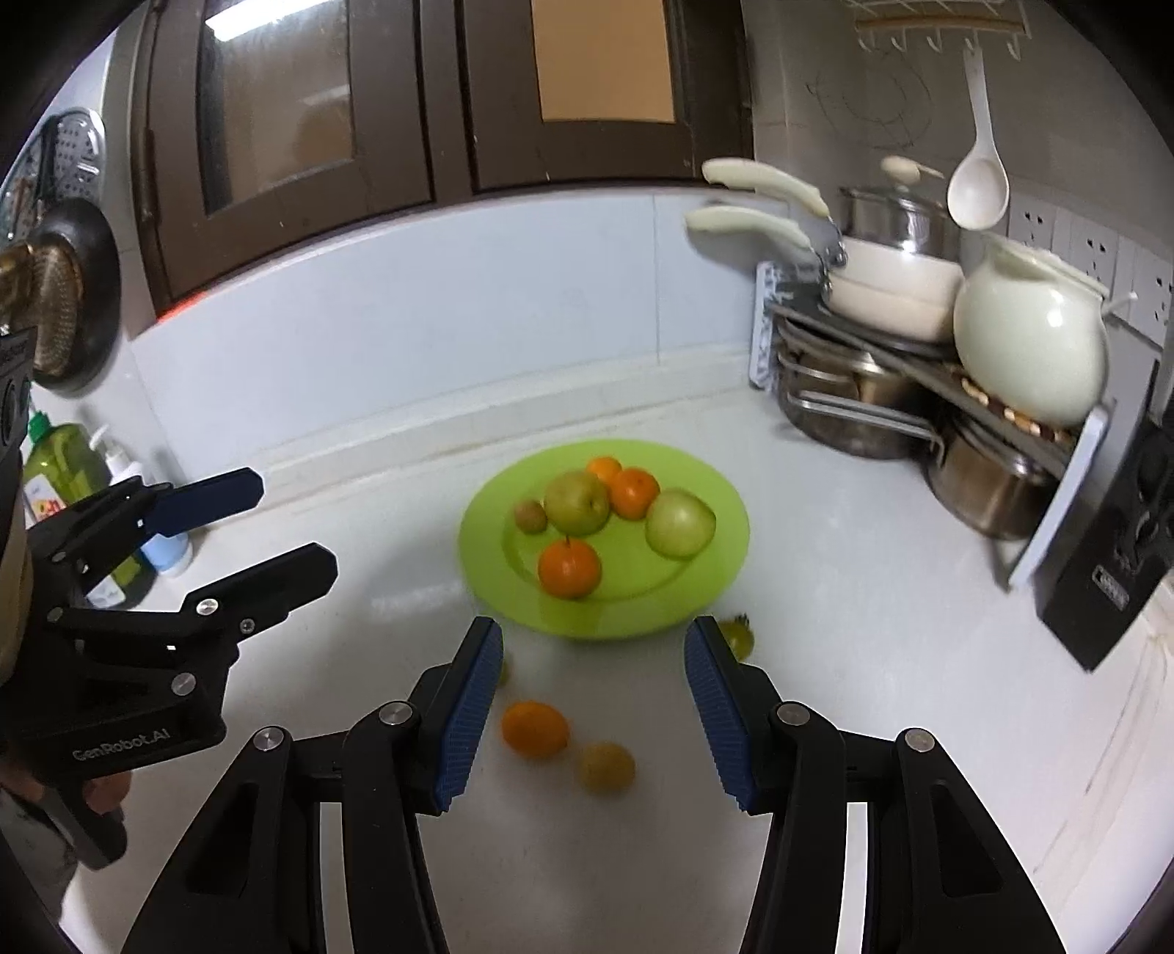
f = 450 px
Which object, the small tan round fruit at [605, 763] or the green apple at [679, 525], has the smaller real-world dimensions? Format: JSON
=> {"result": "small tan round fruit"}
In the photo, compared with the large orange at [633, 488], is the small tan round fruit at [605, 763] down or up? Format: JSON
=> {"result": "down"}
What is the depth of the lime-green plate at [646, 591] relative to the small tan round fruit at [605, 763], as seen from the camera: farther or closer? Format: JSON
=> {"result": "farther"}
Destination is the small tan round fruit at [605, 763]. Moving the large orange at [633, 488] there: closer to the camera or farther from the camera? Format: JSON
=> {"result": "closer"}
